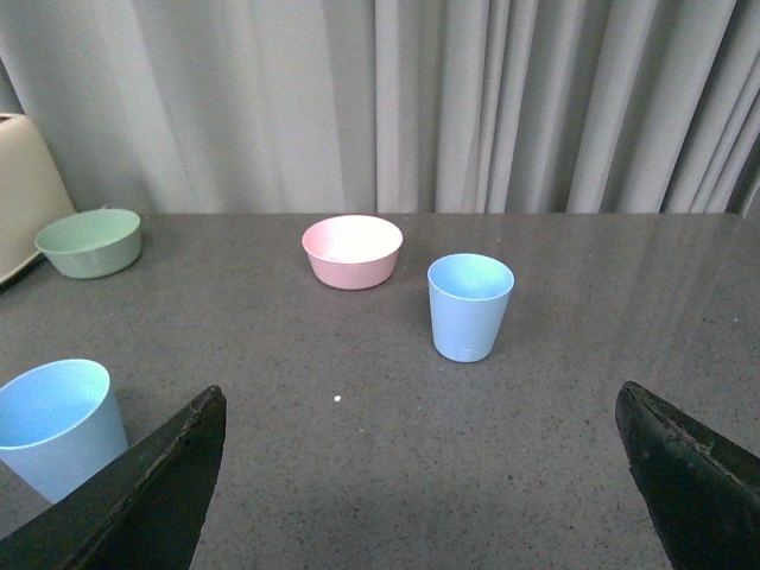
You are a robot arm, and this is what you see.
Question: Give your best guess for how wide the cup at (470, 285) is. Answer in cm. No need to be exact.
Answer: 7

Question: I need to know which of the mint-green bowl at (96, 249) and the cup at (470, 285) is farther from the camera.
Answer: mint-green bowl

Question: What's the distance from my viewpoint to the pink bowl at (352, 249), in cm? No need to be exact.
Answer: 64

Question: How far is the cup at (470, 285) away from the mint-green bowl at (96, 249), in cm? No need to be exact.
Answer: 45

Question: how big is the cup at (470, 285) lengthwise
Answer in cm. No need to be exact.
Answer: 11

